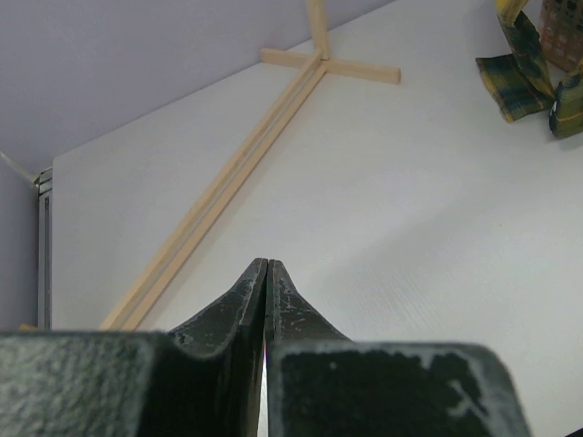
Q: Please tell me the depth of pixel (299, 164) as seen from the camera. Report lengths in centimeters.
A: Approx. 56.7 centimeters.
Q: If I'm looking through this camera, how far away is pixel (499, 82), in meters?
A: Approx. 0.557 meters.
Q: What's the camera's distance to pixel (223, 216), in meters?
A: Approx. 0.544 meters.
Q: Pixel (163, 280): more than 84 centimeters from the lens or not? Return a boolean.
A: False
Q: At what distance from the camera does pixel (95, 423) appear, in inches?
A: Approx. 1.3 inches.
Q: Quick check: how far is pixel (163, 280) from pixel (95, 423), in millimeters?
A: Approx. 481 millimeters.
